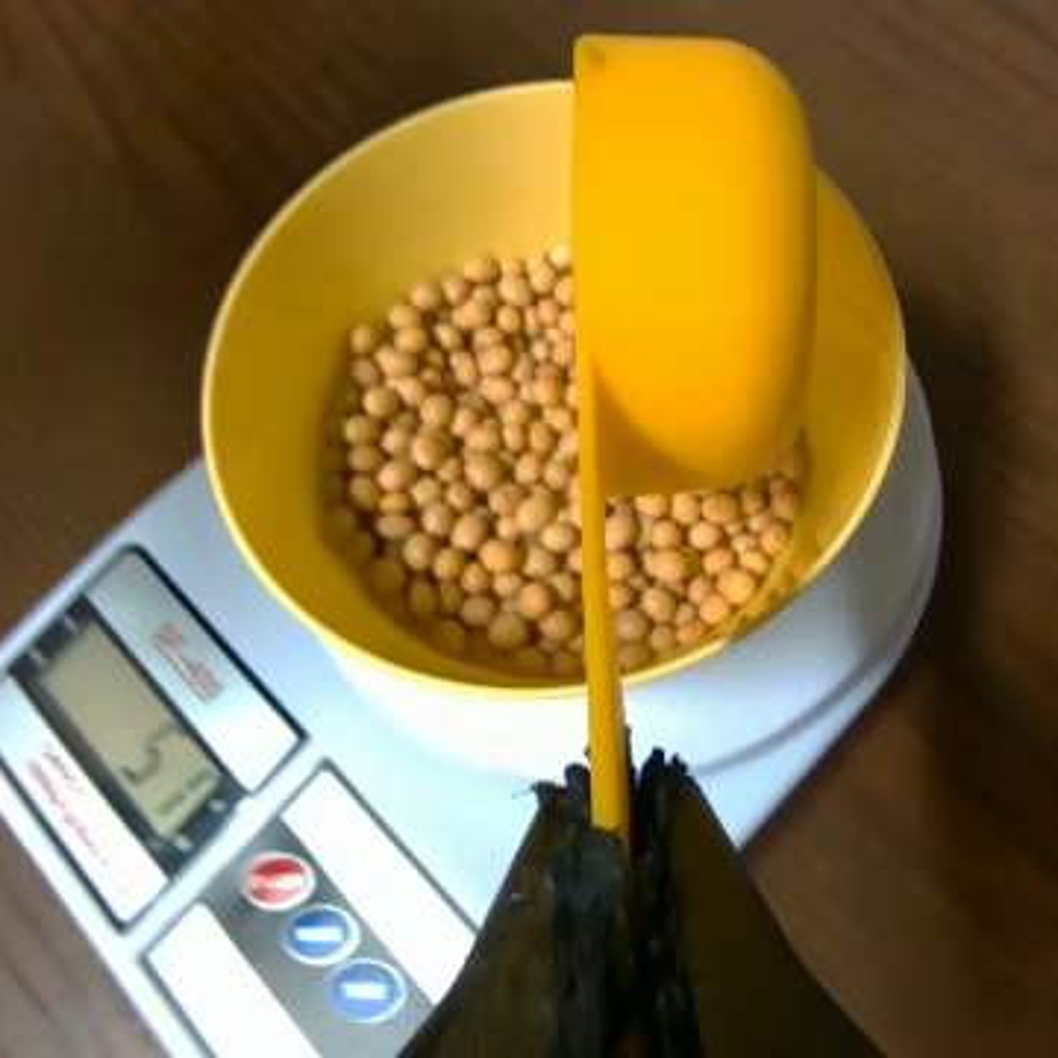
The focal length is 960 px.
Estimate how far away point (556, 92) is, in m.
0.182
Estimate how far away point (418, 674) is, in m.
0.142
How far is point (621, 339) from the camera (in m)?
0.111
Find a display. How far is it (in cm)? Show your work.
Pixel: (124, 721)
Edges: (97, 754), (162, 704)
Apparent span = sqrt((162 - 97)^2 + (754 - 704)^2) = 82 px
Actual span: about 1.8 cm
Distance from the camera = focal length * actual span / apparent span = 960 * 1.8 / 82 = 21.1 cm
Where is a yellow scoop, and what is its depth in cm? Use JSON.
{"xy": [695, 160], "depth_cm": 11.0}
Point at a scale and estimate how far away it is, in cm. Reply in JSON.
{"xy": [268, 818], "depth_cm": 19.8}
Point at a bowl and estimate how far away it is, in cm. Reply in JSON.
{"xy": [445, 192], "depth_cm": 19.3}
